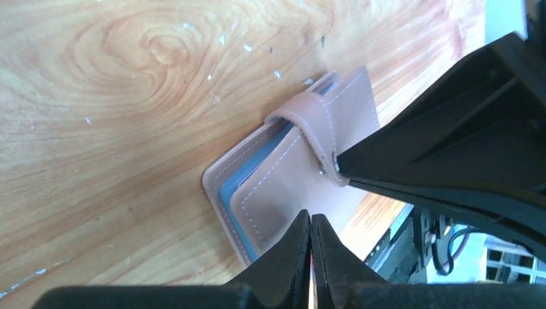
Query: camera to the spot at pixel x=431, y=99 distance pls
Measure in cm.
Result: The depth is 15.0cm.
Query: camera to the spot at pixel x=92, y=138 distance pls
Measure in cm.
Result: The depth is 11.4cm.
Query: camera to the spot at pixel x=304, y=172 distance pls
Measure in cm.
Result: The depth is 15.6cm.
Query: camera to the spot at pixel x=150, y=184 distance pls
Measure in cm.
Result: The depth is 12.9cm.
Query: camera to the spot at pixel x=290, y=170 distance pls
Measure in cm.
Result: The depth is 14.9cm.
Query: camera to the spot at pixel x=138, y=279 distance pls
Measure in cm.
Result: The depth is 12.8cm.
